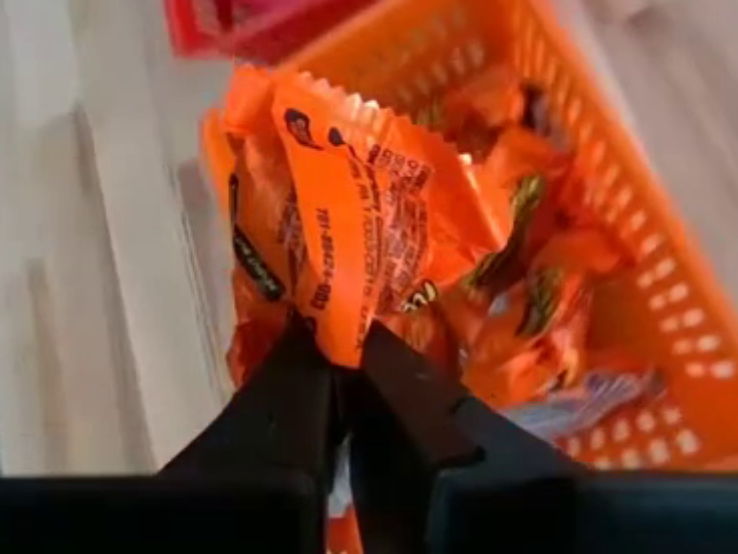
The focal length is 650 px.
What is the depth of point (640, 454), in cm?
17.1
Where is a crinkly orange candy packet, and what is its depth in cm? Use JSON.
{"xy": [361, 227], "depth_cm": 9.0}
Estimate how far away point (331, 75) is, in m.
0.216
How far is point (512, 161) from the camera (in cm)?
19.3
